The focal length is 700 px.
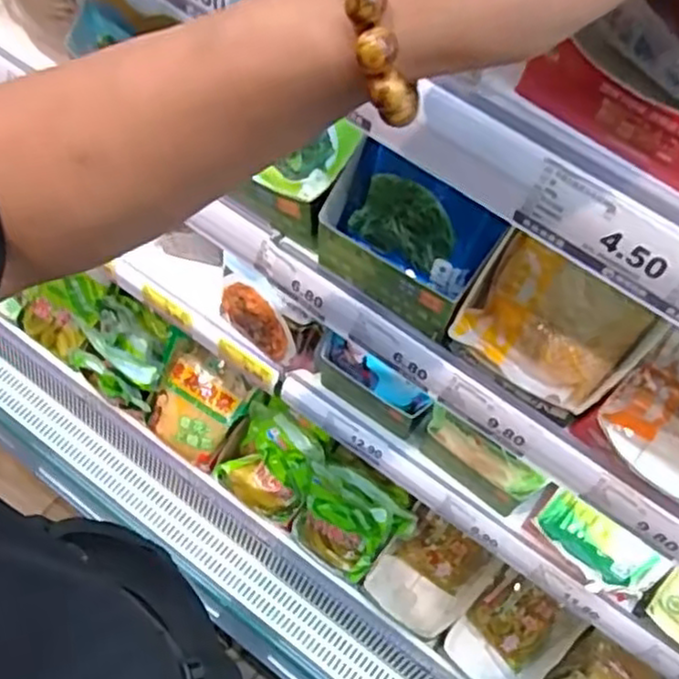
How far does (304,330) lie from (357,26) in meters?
0.571

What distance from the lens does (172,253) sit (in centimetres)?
94.6

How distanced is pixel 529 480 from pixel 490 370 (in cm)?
23.8

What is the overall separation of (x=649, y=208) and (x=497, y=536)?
0.531 metres

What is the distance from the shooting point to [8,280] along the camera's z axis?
373mm

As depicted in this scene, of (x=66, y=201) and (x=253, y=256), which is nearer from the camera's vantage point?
(x=66, y=201)

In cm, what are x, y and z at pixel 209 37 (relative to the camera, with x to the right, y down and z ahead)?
(-5.4, -11.7, 31.0)

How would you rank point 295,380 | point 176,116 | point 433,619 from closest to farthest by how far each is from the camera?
point 176,116
point 295,380
point 433,619

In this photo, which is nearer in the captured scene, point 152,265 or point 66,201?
point 66,201

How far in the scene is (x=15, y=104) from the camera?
0.330 meters

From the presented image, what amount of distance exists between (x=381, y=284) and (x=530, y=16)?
1.099 feet

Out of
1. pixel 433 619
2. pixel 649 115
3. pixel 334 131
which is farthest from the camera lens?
pixel 433 619

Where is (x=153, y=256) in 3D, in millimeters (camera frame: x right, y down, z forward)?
(-255, -101, 975)

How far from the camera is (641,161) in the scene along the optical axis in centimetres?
38.1

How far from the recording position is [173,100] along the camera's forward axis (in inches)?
12.27

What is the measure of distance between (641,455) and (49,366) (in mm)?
1032

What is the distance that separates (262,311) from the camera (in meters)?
0.852

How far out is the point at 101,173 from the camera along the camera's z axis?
326 mm

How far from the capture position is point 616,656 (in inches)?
36.25

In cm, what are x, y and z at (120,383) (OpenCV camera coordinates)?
(-34.9, 7.9, 109.8)

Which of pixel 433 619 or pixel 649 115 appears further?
pixel 433 619

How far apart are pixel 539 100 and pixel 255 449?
789mm

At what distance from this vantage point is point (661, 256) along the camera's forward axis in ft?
1.246
